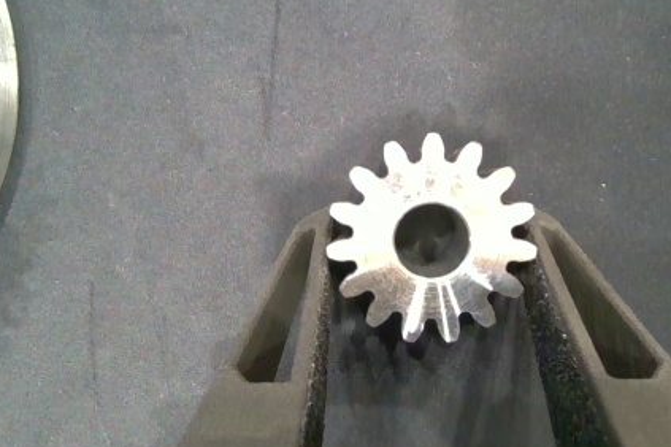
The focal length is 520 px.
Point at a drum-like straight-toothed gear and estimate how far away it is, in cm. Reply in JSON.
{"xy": [433, 246], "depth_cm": 12.0}
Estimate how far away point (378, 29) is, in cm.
12.2
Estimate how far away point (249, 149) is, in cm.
12.6
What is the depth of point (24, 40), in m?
0.125
